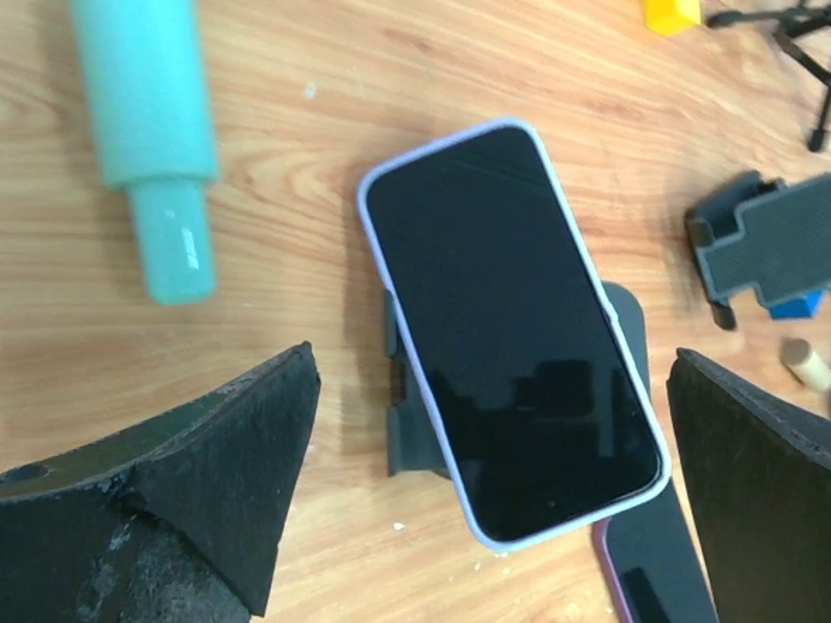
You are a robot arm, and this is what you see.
[request] Hit the phone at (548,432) sideways toward the farthest side edge of the frame. Which way is that, left or right?
a: right
b: left
[reply] b
[request] Which side edge of the frame is the phone farthest from: right or left?
a: left
b: right
[reply] a
